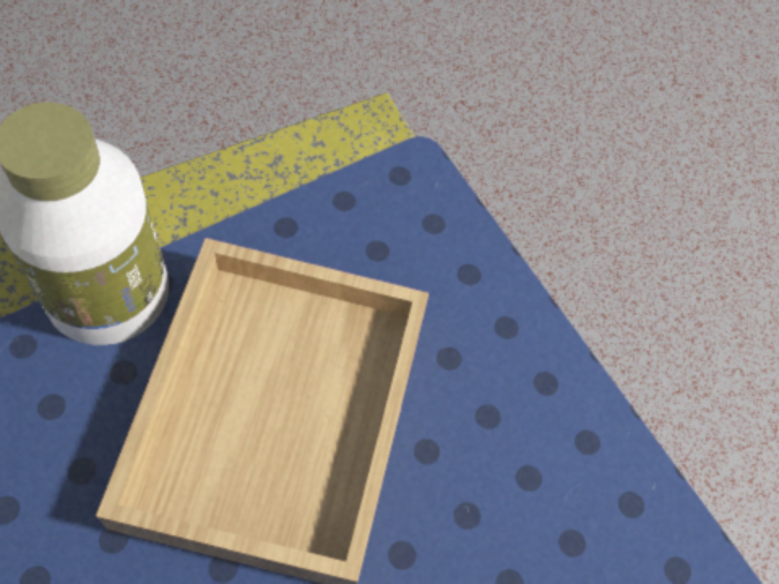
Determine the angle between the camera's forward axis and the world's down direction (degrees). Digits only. 28
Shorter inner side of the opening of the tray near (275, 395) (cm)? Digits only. 8
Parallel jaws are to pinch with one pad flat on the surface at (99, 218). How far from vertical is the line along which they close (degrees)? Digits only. 59
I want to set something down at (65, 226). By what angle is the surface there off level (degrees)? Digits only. 59
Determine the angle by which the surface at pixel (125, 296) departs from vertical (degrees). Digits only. 0
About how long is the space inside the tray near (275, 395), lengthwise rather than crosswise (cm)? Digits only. 11
